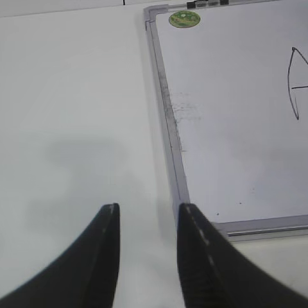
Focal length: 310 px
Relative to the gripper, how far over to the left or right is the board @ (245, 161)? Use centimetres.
Approximately 11.3 centimetres to the right.
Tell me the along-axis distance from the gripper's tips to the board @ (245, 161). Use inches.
The board @ (245, 161) is 9.1 inches ahead.
